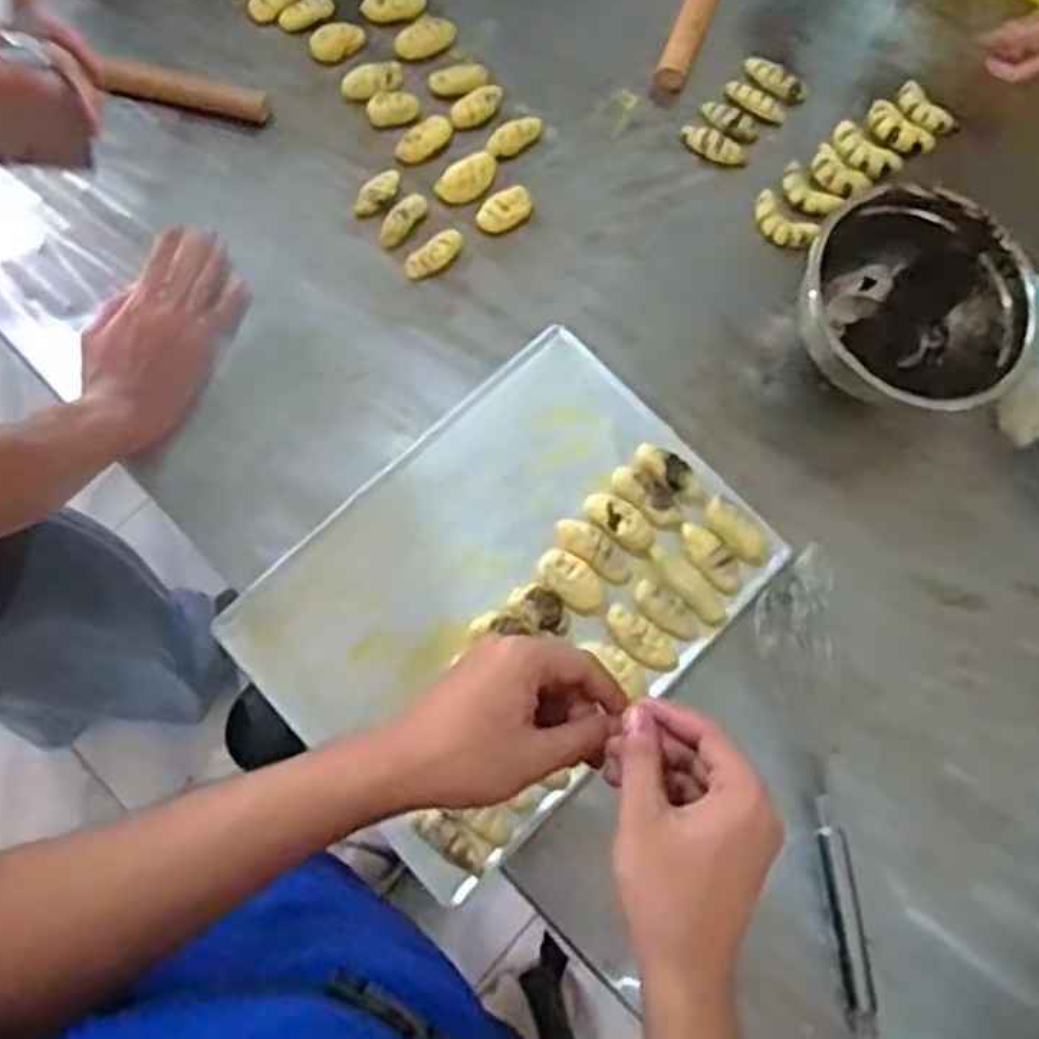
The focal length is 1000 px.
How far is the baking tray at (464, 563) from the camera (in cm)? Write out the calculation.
Edge pixels: (307, 746), (647, 406)
True span: about 35.1 cm
Span in pixels = sqrt((647 - 307)^2 + (746 - 406)^2) = 481 px
Depth = focal length * true span / span in pixels = 1000 * 35.1 / 481 = 73.0 cm
